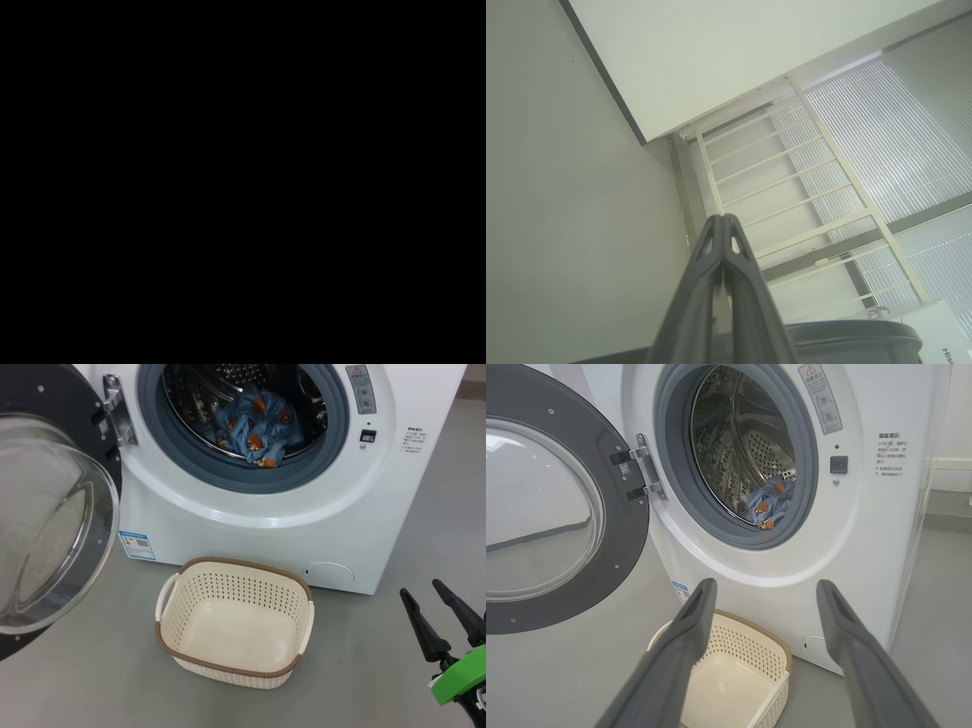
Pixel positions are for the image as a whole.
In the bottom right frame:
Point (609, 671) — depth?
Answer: 695 mm.
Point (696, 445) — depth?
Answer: 597 mm.
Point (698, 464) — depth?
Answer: 604 mm.
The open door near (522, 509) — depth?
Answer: 458 mm.
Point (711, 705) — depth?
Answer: 547 mm.
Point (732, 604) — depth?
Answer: 620 mm.
